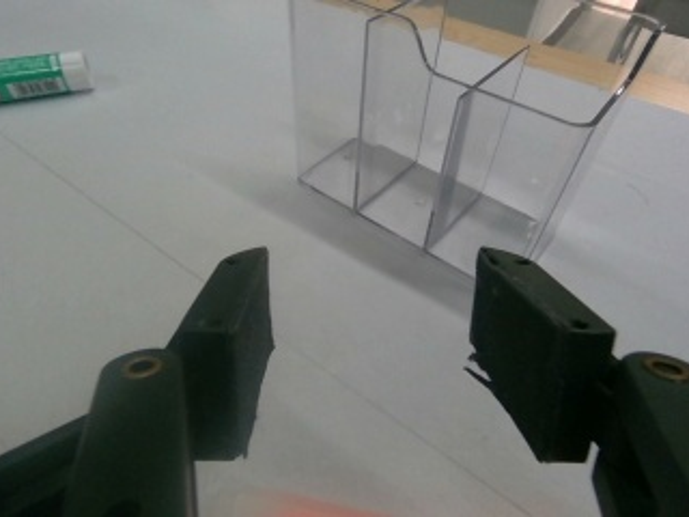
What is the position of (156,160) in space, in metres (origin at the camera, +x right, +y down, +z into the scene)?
(-0.109, -0.057, 0.266)

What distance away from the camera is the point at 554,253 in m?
0.23

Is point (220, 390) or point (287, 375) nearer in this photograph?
point (220, 390)

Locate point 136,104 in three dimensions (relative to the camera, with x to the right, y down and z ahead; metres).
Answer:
(-0.138, -0.102, 0.306)

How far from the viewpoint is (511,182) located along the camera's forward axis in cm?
17.0

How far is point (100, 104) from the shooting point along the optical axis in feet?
1.00

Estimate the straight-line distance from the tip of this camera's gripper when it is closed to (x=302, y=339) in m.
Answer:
0.09

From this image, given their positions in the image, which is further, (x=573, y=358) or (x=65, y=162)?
(x=65, y=162)

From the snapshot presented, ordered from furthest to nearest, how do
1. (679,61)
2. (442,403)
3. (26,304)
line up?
1. (679,61)
2. (26,304)
3. (442,403)

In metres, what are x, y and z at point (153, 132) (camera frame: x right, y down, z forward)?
(-0.118, -0.078, 0.285)

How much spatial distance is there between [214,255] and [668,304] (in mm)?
206

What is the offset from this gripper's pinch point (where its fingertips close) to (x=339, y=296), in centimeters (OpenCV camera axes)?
(-0.8, 1.0, 9.3)

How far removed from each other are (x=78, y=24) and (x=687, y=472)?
0.48 meters

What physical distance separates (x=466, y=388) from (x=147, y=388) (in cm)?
14.2

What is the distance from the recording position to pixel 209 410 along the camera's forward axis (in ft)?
0.24

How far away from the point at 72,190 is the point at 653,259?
298mm

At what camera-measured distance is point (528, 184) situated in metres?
0.17

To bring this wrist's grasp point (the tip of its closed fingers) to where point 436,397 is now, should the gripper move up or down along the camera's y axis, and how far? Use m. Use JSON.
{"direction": "down", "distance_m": 0.046}

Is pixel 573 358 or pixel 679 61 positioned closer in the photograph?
pixel 573 358

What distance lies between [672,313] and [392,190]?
133mm

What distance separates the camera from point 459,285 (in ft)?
0.70

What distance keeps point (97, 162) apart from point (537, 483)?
0.27 meters

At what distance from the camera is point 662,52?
5.833 ft

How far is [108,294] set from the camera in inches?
7.92

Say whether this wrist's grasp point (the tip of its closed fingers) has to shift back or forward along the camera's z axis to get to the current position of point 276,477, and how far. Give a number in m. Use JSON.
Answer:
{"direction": "forward", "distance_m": 0.041}

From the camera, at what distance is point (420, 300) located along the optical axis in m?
0.21

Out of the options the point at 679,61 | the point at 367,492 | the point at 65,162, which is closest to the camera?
the point at 367,492
